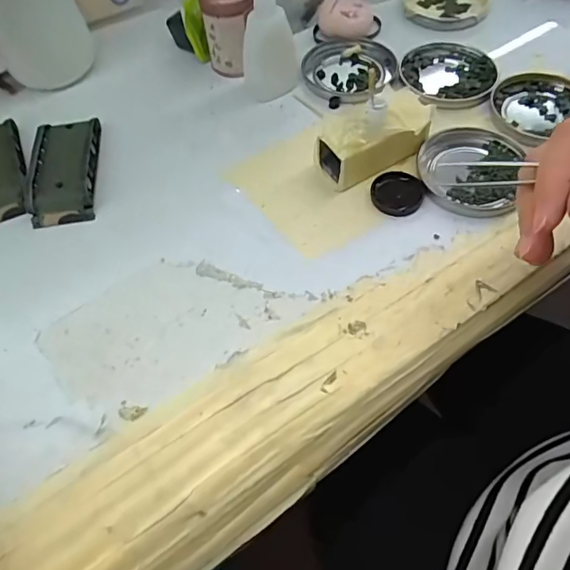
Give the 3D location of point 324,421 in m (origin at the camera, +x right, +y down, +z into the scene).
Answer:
(0.021, 0.072, 0.251)

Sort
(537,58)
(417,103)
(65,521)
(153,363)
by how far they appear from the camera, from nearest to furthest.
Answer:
(65,521), (153,363), (417,103), (537,58)

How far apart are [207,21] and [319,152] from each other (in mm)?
149

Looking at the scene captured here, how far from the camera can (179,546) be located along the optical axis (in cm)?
22.7

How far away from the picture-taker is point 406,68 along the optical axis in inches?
15.90

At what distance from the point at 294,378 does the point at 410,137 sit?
0.184 metres

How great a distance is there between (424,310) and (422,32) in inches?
11.50

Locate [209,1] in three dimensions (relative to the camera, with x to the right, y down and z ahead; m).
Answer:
(-0.058, -0.219, 0.365)

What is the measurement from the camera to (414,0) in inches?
18.16

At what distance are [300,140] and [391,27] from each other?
17.5 cm

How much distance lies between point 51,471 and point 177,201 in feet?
0.627

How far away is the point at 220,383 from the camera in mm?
263

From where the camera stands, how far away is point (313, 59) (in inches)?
16.29

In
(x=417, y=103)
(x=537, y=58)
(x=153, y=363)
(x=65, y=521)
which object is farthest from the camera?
(x=537, y=58)

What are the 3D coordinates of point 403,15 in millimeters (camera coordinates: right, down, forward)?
(113, -257, 447)

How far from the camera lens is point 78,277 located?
31.0 cm

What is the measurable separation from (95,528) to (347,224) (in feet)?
0.739

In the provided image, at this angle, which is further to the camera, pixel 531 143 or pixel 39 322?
pixel 531 143

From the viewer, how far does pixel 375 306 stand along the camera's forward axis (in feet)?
0.945

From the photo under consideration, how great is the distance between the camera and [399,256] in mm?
306

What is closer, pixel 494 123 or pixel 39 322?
pixel 39 322

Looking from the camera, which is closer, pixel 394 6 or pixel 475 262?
pixel 475 262

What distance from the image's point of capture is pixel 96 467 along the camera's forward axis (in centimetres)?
24.7
